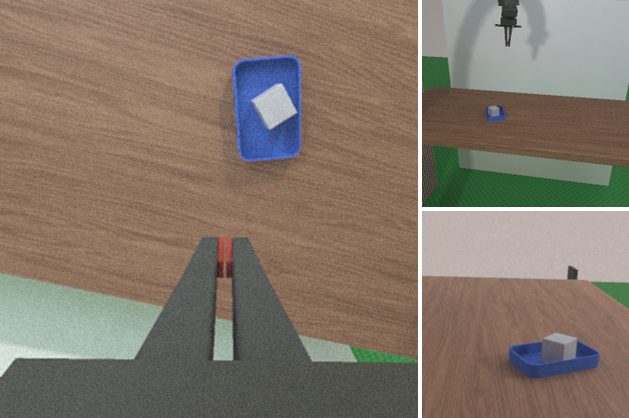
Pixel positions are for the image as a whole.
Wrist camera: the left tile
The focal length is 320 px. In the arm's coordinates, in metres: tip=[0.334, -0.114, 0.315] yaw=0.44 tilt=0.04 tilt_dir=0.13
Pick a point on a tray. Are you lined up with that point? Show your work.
Tray: pixel (247, 117)
Spot straight below the gripper: (217, 137)
Offset right in the image ~ 0.034 m
Offset up in the image ~ 0.024 m
Image right, in the arm's axes = (cos(yaw), sin(yaw)) = (cos(0.44), sin(0.44)) = (0.905, 0.426)
Image up, in the arm's axes = (-sin(yaw), cos(yaw)) = (-0.426, 0.905)
Move = offset right * image right + offset up * image up = 0.034 * (0.905, 0.426) + 0.024 * (-0.426, 0.905) = (0.021, 0.036) m
New position = tip + move = (0.334, -0.114) + (0.021, 0.036) = (0.355, -0.078) m
Length of the move = sqrt(0.021**2 + 0.036**2) = 0.042 m
Lined up (within 0.02 m)? 0.042 >= 0.02, so no
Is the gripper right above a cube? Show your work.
Cube: pixel (273, 106)
Spot straight below the gripper: (217, 137)
Offset right in the image ~ 0.057 m
Offset up in the image ~ 0.039 m
Image right, in the arm's axes = (cos(yaw), sin(yaw)) = (cos(0.44), sin(0.44)) = (0.905, 0.426)
Image up, in the arm's axes = (-sin(yaw), cos(yaw)) = (-0.426, 0.905)
Move = offset right * image right + offset up * image up = 0.057 * (0.905, 0.426) + 0.039 * (-0.426, 0.905) = (0.035, 0.060) m
New position = tip + move = (0.334, -0.114) + (0.035, 0.060) = (0.369, -0.054) m
Length of the move = sqrt(0.035**2 + 0.060**2) = 0.069 m
Lined up (within 0.02 m)? 0.069 >= 0.02, so no
